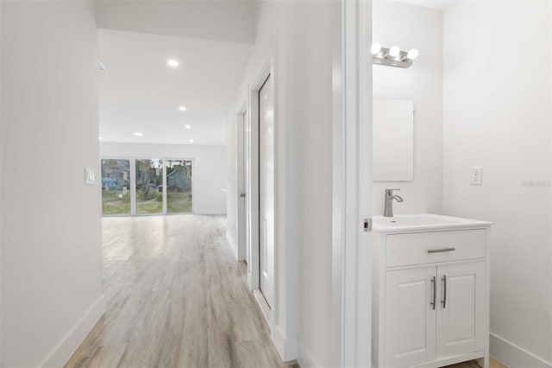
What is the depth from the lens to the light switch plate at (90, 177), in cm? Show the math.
Opposite edges: (89, 167), (89, 184)
Real size across the view ≈ 13.0 cm
Size in pixels = 184 − 167 = 17 px
Focal length ≈ 280 px
Distance = focal length × real size ÷ size in pixels = 280 × 13.0 ÷ 17 = 214.1 cm
